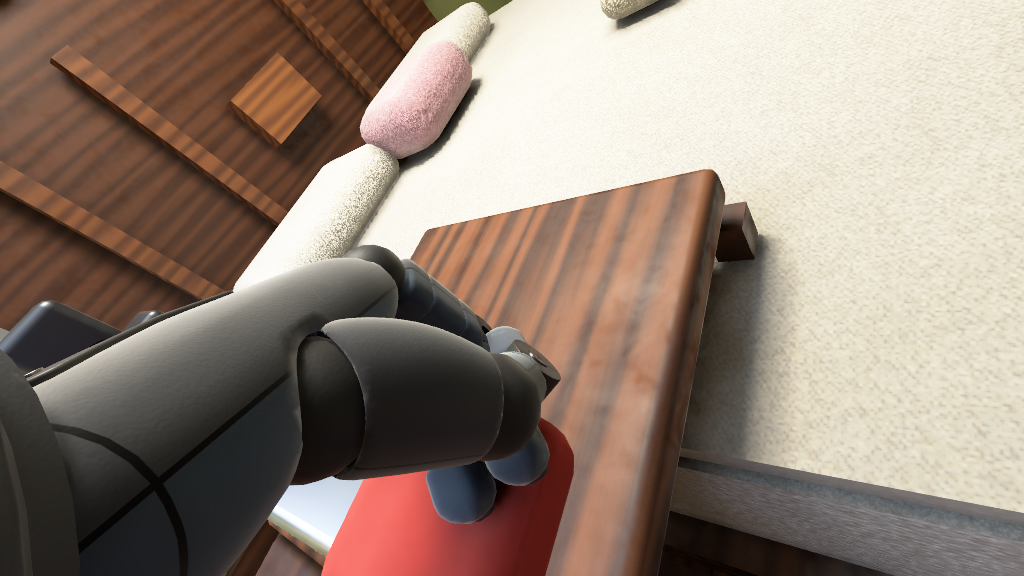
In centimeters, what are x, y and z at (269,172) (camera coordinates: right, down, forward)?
(-78.8, -37.5, 145.7)

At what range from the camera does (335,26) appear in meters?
1.653

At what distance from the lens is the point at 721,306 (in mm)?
459

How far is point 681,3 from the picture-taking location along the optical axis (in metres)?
0.885

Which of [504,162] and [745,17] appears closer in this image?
[745,17]

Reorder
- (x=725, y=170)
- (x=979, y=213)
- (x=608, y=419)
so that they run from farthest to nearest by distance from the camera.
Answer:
1. (x=725, y=170)
2. (x=979, y=213)
3. (x=608, y=419)

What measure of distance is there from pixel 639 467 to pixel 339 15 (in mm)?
1920

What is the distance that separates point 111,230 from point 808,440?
1.472 m

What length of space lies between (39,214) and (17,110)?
24.3 cm

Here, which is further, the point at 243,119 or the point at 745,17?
the point at 243,119

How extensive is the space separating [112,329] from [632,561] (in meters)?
0.393

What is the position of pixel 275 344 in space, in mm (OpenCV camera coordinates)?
(-33, 8, 63)

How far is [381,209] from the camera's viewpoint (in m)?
1.220

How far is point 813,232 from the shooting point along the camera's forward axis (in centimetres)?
44.6

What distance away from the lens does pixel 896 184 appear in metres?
0.425

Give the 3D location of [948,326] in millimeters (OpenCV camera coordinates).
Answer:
(330, 29, 339)

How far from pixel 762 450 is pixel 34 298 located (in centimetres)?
150.0

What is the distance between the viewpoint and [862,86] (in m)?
0.513

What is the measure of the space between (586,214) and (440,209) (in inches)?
22.56

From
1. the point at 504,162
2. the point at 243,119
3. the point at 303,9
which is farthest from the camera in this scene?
the point at 303,9

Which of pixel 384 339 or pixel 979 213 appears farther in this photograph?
pixel 979 213

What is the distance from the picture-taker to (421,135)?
117.2cm

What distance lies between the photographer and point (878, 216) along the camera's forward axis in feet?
1.370
